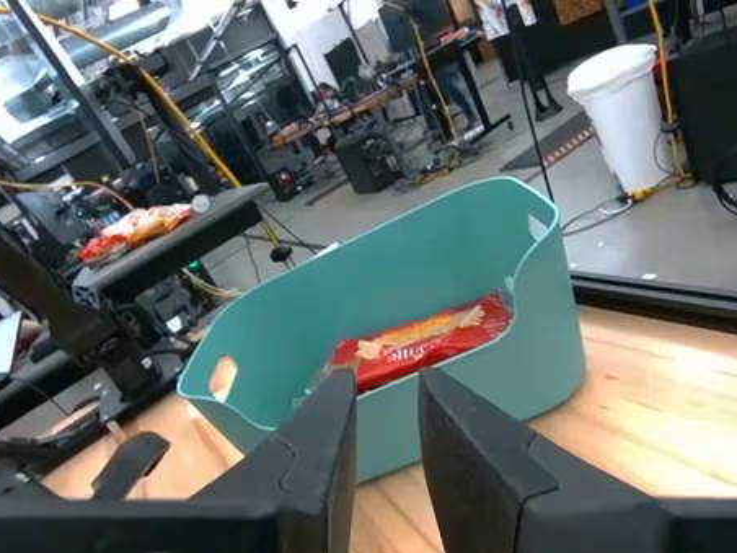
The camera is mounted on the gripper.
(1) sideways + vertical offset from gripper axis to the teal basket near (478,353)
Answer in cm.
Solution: 7.1 cm right and 9.0 cm down
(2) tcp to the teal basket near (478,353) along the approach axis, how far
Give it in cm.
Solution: 19.1 cm
